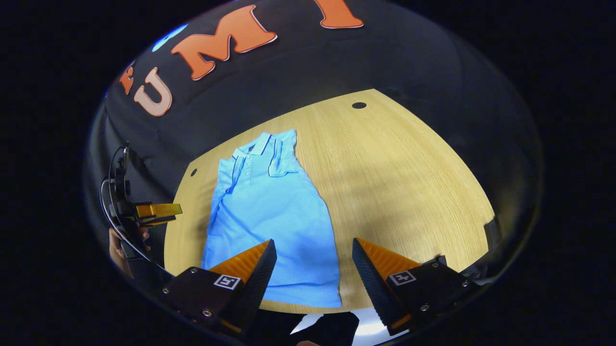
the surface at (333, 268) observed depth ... 21.0 cm
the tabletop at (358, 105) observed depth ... 49.2 cm
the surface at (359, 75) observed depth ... 47.5 cm
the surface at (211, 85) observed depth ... 39.5 cm
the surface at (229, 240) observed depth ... 30.6 cm
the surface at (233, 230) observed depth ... 32.3 cm
